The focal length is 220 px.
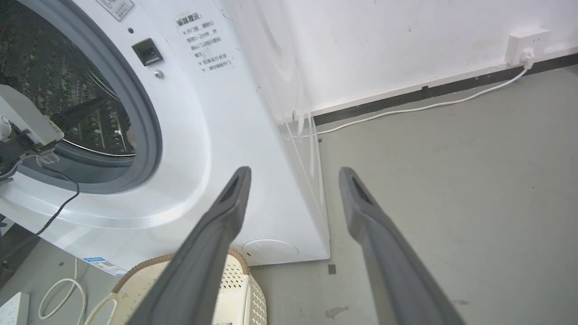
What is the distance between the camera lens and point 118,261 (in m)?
0.526

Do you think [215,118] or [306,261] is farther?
[306,261]

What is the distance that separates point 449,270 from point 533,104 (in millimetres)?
587

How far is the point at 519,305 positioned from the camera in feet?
1.106

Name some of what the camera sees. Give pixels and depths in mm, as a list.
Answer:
- black skirting strip (435, 90): 734 mm
- dark stain (337, 312): 418 mm

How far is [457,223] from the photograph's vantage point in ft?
1.512

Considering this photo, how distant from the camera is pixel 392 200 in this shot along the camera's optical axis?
547 millimetres

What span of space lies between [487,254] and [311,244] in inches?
13.20

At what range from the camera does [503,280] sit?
0.369 meters

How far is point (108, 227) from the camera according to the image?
16.33 inches

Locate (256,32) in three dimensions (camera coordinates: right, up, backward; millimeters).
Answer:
(-34, 141, -244)

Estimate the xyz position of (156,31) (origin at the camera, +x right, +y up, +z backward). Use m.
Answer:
(-0.121, 0.119, -0.200)

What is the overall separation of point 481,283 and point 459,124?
1.500ft

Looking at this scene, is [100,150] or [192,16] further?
[100,150]

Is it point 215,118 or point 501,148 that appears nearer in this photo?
point 215,118

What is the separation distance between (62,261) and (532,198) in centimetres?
140.8

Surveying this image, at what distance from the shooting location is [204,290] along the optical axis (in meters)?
0.059

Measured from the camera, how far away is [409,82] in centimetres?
73.2
